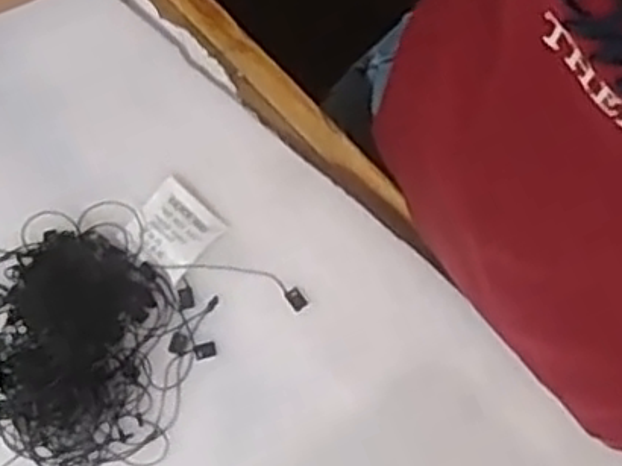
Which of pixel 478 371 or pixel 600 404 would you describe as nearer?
pixel 600 404

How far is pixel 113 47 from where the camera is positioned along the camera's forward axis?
48.9 cm

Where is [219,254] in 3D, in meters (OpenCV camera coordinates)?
(-0.045, 0.010, 0.454)

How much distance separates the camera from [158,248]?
457 mm

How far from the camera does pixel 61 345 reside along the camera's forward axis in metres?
0.44

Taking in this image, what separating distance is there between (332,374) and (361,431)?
29 mm

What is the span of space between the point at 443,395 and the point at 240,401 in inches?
3.72

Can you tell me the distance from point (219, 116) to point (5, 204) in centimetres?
11.9

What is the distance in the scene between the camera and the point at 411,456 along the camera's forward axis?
43.6 cm

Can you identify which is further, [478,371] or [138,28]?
[138,28]

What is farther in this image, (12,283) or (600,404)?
(12,283)

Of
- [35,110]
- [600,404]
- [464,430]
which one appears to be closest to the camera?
[600,404]

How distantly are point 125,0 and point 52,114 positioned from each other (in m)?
0.07

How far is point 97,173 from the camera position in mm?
470

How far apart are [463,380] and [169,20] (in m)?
0.24

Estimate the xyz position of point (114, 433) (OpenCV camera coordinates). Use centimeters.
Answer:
(-9.4, 9.6, 44.0)

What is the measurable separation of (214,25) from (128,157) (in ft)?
0.29

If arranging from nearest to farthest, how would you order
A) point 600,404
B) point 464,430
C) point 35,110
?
point 600,404
point 464,430
point 35,110

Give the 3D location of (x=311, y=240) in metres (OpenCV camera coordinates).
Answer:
(0.000, 0.004, 0.452)

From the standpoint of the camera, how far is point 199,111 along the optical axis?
18.82 inches

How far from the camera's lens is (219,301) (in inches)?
17.69

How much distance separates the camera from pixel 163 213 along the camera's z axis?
46.2 centimetres

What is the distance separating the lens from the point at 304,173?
462 mm
